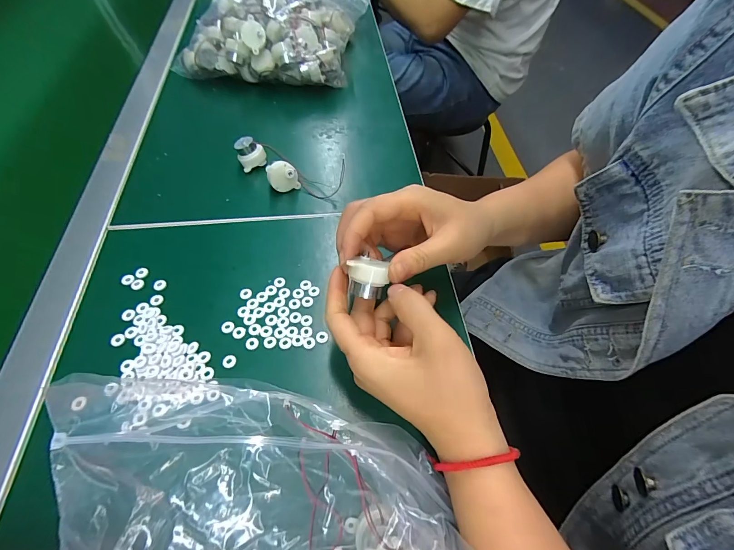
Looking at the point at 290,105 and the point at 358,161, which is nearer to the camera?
the point at 358,161

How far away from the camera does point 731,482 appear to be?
0.586ft

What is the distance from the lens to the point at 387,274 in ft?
0.779

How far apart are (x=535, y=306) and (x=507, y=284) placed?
37 mm

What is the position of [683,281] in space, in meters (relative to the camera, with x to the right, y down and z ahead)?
(0.174, 0.004, 0.186)

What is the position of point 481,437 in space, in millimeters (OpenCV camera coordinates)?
(67, 96, 199)

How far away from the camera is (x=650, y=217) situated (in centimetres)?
22.6

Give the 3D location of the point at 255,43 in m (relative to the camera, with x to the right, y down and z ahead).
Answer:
(-0.149, -0.311, 0.457)

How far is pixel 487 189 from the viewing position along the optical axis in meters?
0.967

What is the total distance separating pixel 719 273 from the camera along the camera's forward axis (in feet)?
0.571

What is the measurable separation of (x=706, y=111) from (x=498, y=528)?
0.249 meters

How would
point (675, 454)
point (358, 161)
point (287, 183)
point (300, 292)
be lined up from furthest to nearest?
point (358, 161)
point (287, 183)
point (300, 292)
point (675, 454)

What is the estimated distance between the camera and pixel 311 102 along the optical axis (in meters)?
0.497

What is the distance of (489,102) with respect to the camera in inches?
34.46

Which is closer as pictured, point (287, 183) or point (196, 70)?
point (287, 183)

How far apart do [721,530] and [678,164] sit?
0.661 feet

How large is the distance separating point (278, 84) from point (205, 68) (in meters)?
0.102

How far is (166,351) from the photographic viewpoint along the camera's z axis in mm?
280

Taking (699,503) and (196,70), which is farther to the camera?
(196,70)

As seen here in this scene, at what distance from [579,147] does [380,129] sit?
0.796 feet

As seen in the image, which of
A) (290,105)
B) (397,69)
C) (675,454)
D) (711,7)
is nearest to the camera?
(711,7)

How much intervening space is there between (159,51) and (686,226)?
0.712m

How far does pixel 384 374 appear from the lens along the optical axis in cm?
21.2
